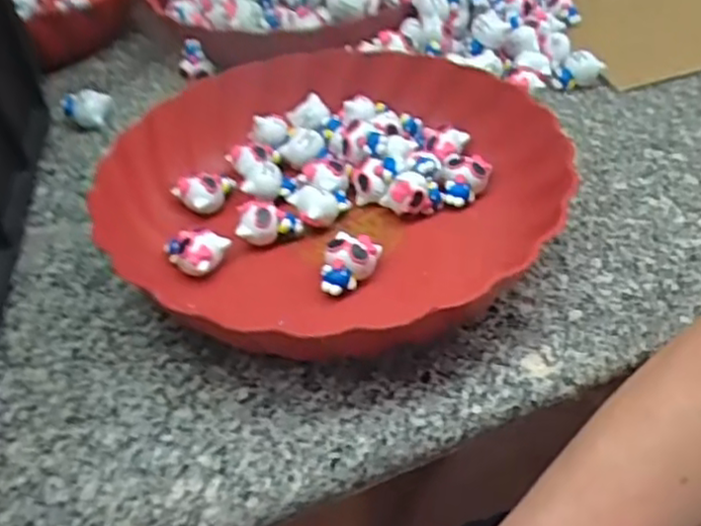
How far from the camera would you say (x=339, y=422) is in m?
0.318

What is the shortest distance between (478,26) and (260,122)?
177mm

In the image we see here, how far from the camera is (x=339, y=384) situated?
33.4cm

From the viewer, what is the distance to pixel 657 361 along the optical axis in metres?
0.317

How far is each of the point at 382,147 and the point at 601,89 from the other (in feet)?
0.619

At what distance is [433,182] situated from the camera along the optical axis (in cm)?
41.3

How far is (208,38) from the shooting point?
0.536 m

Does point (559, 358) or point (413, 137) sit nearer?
point (559, 358)

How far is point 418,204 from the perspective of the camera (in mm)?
405

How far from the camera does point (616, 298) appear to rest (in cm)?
36.3

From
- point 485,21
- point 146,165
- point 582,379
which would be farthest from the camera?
point 485,21

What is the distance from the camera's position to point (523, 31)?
51.8cm

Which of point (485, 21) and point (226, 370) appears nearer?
point (226, 370)

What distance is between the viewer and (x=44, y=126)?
51.8 cm

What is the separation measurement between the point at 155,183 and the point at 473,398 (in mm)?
223

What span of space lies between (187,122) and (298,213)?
0.352ft

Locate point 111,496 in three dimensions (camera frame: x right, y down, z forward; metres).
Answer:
(-0.098, 0.095, 0.298)

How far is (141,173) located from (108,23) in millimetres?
251

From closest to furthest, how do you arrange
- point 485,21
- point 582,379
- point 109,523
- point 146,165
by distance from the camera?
point 109,523
point 582,379
point 146,165
point 485,21

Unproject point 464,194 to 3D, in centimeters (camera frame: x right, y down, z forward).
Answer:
(6.5, -3.9, 41.5)

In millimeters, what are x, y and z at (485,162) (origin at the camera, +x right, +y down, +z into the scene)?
(78, -58, 422)

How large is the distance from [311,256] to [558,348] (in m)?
0.138

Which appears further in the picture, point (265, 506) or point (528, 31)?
point (528, 31)
